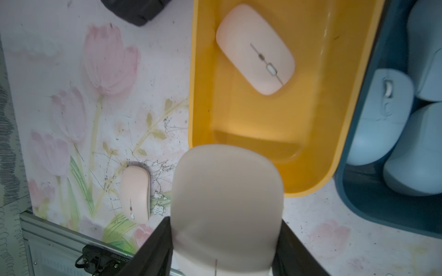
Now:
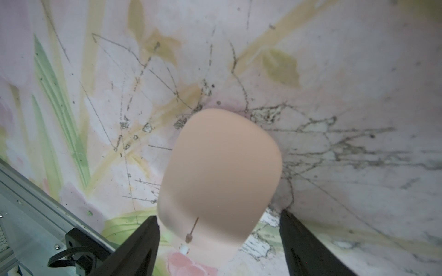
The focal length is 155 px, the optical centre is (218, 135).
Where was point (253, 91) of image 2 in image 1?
[139, 158]
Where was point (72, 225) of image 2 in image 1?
[85, 244]
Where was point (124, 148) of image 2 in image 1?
[107, 187]
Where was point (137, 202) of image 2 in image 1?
[116, 211]
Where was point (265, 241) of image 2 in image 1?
[160, 205]
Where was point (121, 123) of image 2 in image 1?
[105, 178]
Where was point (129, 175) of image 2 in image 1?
[110, 199]
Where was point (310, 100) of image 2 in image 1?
[151, 157]
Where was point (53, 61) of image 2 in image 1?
[77, 163]
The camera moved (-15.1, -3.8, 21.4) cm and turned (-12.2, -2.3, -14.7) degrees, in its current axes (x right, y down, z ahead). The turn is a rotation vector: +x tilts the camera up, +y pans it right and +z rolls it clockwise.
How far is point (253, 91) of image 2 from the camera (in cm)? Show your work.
Match in image 1: (139, 158)
Lens distortion: small
With the camera's turn undone = (139, 158) rotated by (12.2, 2.3, 14.7) degrees = (147, 105)
Shift in x = 147 − 253 = -106 px
Pixels from centre = 147 − 218 = -71 px
Depth = (focal length × move right − pixels from centre × move ahead) / shift = (155 × (-15.1) − (-71) × 21.4) / (-106) = (-2340.5 − (-1519.4)) / (-106) = -821.1 / (-106) = 7.7 cm
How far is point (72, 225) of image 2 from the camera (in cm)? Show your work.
Match in image 1: (85, 244)
Lens distortion: small, but non-square pixels can throw off triangulation
Depth ≈ 20.2 cm
